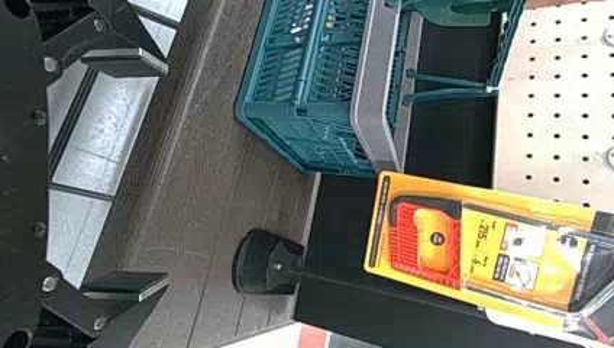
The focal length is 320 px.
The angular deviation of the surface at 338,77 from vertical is 4 degrees.
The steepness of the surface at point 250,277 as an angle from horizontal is 2 degrees.
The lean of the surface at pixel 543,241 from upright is 0 degrees.
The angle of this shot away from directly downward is 66 degrees.
